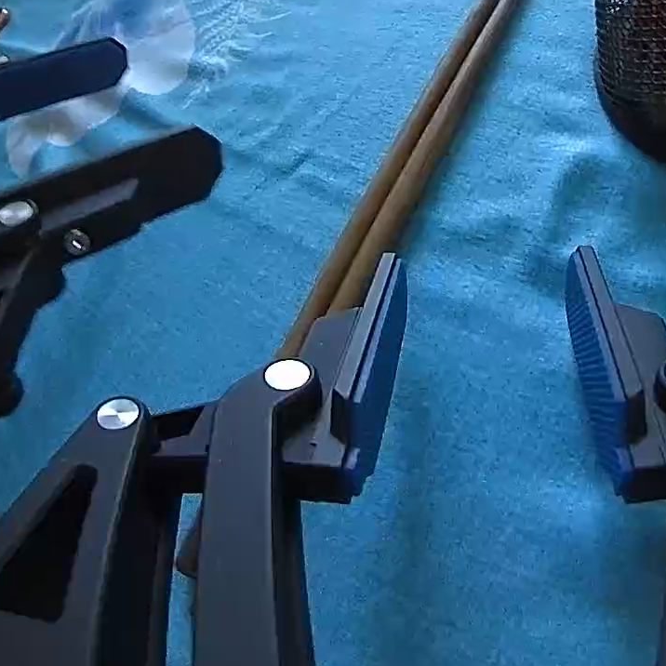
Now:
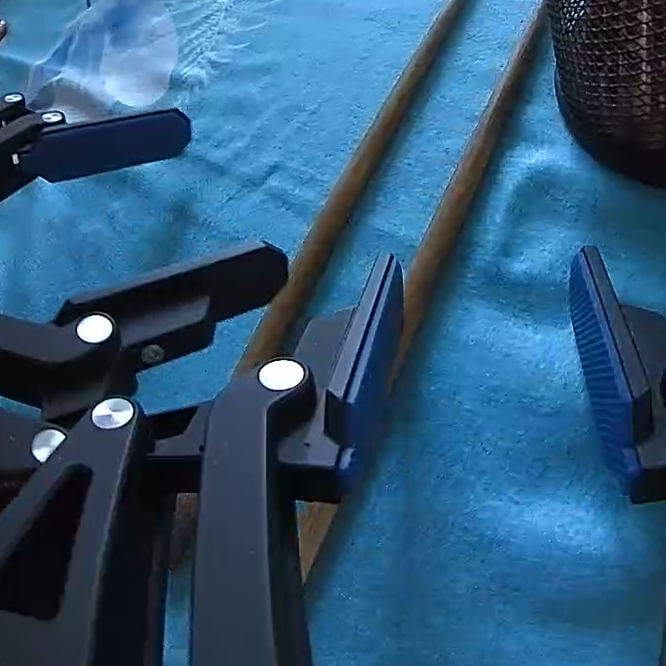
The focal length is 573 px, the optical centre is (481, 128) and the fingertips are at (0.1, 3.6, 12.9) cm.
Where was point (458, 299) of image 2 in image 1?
[506, 286]
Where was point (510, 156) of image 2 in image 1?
[553, 145]
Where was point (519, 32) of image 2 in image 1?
[554, 25]
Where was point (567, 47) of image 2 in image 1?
[614, 35]
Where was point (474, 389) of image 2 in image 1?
[524, 376]
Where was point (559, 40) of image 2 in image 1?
[605, 27]
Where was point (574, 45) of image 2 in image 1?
[621, 32]
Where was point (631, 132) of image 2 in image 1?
out of view
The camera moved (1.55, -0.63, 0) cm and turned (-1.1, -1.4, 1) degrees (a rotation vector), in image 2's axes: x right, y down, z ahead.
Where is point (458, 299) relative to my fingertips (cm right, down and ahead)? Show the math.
Same point in image 1: (506, 286)
Lens distortion: small
Corrected for the turn = (506, 286) rotated by (1.1, 1.4, -1) degrees = (523, 274)
Shift in x = 523 - 458 = 65 px
Pixels from centre = 523 - 481 = 42 px
Depth = (focal length * move right - pixels from centre * move ahead) / shift = (573 * 1.55 - 42 * 0) / 65 = (888.15 - 0) / 65 = 888.15 / 65 = 13.7 cm
Right of the camera = (x - centre x) * depth / focal length = (458 - 481) * 13.7 / 573 = -0.5 cm
Down from the camera = (y - centre y) * depth / focal length = (299 - 128) * 13.7 / 573 = 4.1 cm
From the fingertips = (right, down, depth) - fingertips = (-0.5, 4.1, 13.7) - (0.1, 3.6, 12.9) = (-0.6, 0.5, 0.8) cm
Between the fingers? maybe
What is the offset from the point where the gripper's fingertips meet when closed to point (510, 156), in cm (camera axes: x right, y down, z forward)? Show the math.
Same point in image 1: (553, 145)
Lens distortion: small
Corrected for the turn = (553, 145) rotated by (1.1, 1.4, -1) degrees = (567, 133)
Shift in x = 567 - 510 = 57 px
Pixels from centre = 567 - 481 = 86 px
Depth = (focal length * move right - pixels from centre * move ahead) / shift = (573 * 1.55 - 86 * 0) / 57 = (888.15 - 0) / 57 = 888.15 / 57 = 15.6 cm
Right of the camera = (x - centre x) * depth / focal length = (510 - 481) * 15.6 / 573 = 0.8 cm
Down from the camera = (y - centre y) * depth / focal length = (156 - 128) * 15.6 / 573 = 0.8 cm
From the fingertips = (right, down, depth) - fingertips = (0.8, 0.8, 15.6) - (0.1, 3.6, 12.9) = (0.7, -2.8, 2.7) cm
Between the fingers? no
